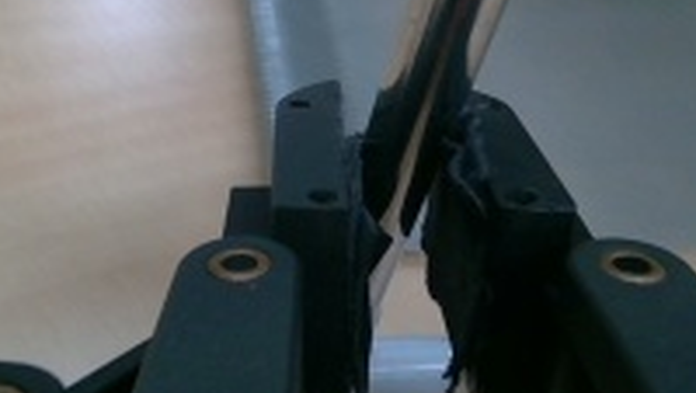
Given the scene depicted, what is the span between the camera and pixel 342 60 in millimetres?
200

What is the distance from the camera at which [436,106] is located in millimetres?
87

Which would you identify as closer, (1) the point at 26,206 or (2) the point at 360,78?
(1) the point at 26,206

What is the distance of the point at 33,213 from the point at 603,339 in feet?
0.379

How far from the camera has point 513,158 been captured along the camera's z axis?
8.6cm

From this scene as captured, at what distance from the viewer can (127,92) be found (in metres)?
0.172

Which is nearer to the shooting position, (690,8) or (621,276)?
(621,276)

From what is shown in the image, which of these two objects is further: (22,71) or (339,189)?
(22,71)

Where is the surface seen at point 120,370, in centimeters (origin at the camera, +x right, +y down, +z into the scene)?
(-2.2, 1.6, 7.2)

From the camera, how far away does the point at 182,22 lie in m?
0.193

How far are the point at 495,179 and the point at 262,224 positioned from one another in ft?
0.086

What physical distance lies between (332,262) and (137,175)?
9.0 centimetres

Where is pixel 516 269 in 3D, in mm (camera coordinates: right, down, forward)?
(17, 7, 80)

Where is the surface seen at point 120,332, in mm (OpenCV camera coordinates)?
(-41, 24, 136)

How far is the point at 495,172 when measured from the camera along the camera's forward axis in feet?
0.273

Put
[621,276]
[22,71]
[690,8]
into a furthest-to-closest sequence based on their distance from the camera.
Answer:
[690,8] > [22,71] > [621,276]

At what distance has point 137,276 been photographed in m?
0.144

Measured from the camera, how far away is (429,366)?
137 mm

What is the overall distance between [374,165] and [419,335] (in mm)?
59

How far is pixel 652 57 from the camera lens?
23.3 centimetres

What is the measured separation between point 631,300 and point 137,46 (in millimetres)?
145

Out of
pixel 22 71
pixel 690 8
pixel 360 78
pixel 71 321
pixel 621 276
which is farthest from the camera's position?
pixel 690 8
